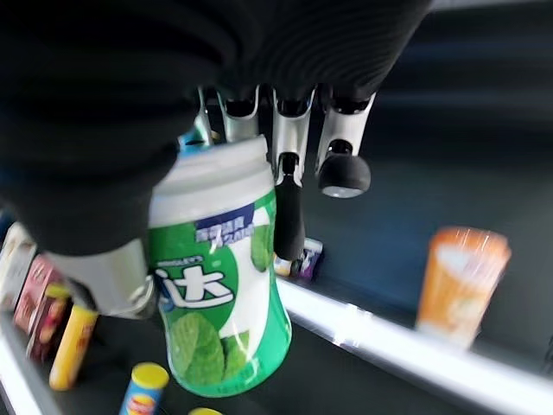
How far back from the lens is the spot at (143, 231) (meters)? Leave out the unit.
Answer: 0.074
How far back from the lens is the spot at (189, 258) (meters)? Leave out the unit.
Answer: 0.088
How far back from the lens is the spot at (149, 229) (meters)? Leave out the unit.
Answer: 0.082
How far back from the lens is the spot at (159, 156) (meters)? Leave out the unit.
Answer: 0.061
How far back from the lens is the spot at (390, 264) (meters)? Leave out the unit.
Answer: 0.525
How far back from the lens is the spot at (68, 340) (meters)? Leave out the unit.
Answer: 0.542
